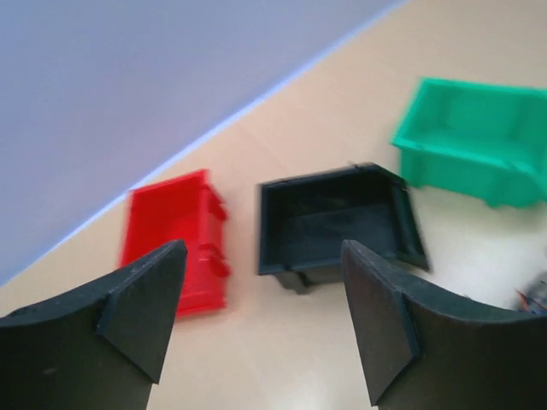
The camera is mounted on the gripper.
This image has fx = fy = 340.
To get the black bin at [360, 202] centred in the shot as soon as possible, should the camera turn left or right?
Right
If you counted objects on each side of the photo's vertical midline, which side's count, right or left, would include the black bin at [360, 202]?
Right
